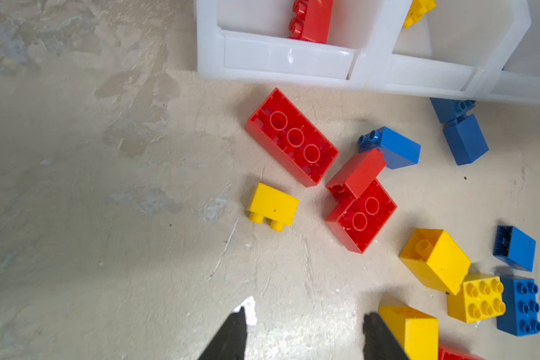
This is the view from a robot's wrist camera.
**If I tell a helper to swap the red lego near [313, 5] with the square yellow studded brick near [431, 255], in which direction would they carry the red lego near [313, 5] across the image, right or left?**
right

**If you flipped this picture across its vertical axis, on which side of the red lego near [313, 5] would the square yellow studded brick near [431, 255] be: right or left?**
left

**Which of the square yellow studded brick near [431, 255] or the red lego near [313, 5] would a wiper moving downward from the image's top border reach sooner?**
the red lego

**Reading the photo row by row from the bottom, which of the red lego near [313, 5] or the square yellow studded brick near [431, 255] would you reach first?**
the square yellow studded brick

